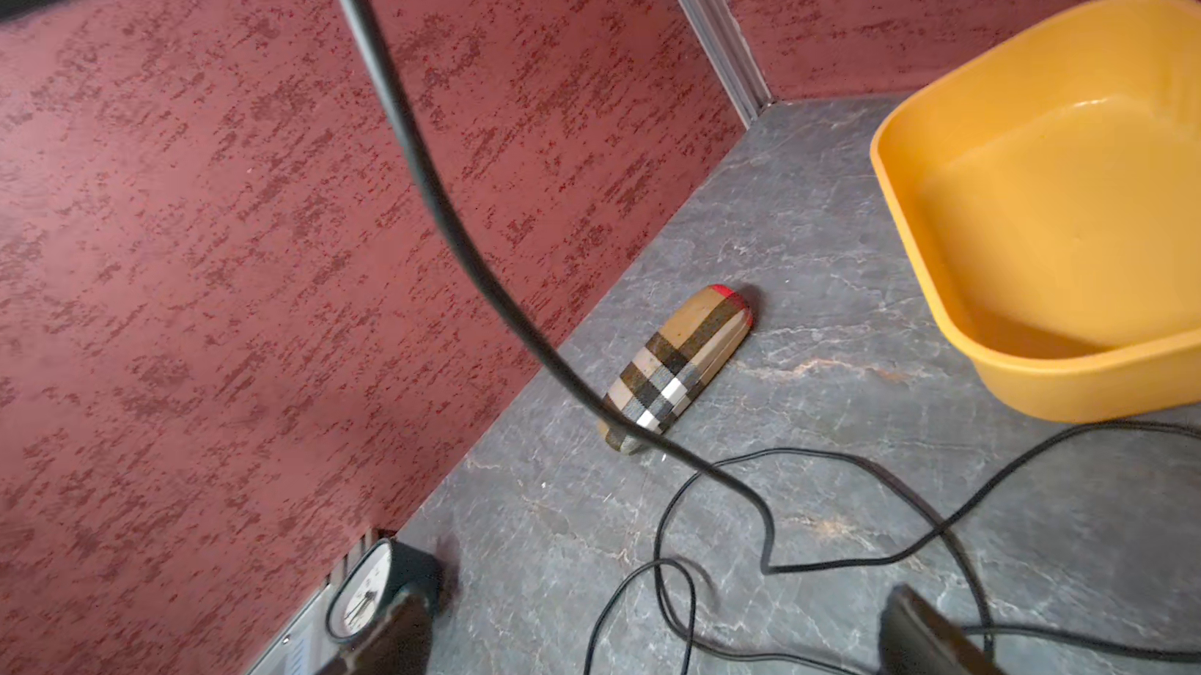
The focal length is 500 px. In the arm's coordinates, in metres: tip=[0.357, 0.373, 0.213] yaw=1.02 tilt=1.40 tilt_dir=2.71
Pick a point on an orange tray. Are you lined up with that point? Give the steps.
Orange tray: at (1118, 176)
Where the gripper would land if lowered vertically: below the image
Error right in the image ~ 0.224 m
Error up in the image ~ 0.242 m
Image right, in the arm's axes = (cos(yaw), sin(yaw)) = (cos(1.02), sin(1.02)) = (0.523, 0.852)
Image up, in the arm's axes = (-sin(yaw), cos(yaw)) = (-0.852, 0.523)
Move = error right * image right + error up * image up = 0.224 * (0.523, 0.852) + 0.242 * (-0.852, 0.523) = (-0.089, 0.317) m
Goal = tip + move = (0.357, 0.373) + (-0.089, 0.317) = (0.268, 0.690) m
Distance to move = sqrt((-0.089)**2 + 0.317**2) = 0.329 m
Lined up (within 0.02 m)? 0.329 >= 0.02, so no
